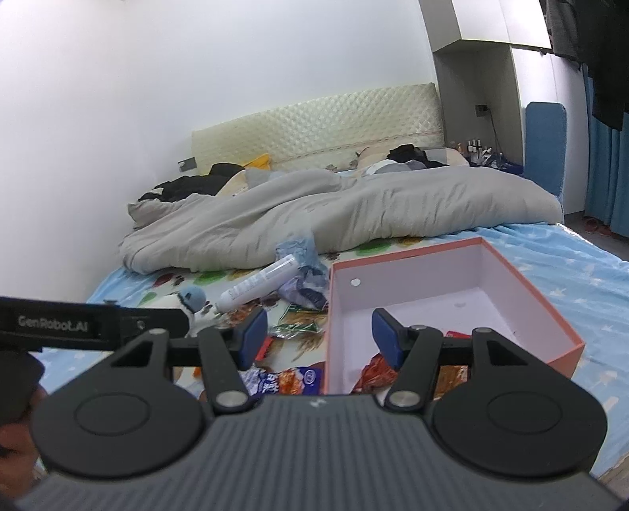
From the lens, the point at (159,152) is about 204cm away.
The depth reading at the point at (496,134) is 166cm.
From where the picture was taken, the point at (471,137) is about 178cm away.
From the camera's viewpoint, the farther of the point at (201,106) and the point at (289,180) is the point at (201,106).
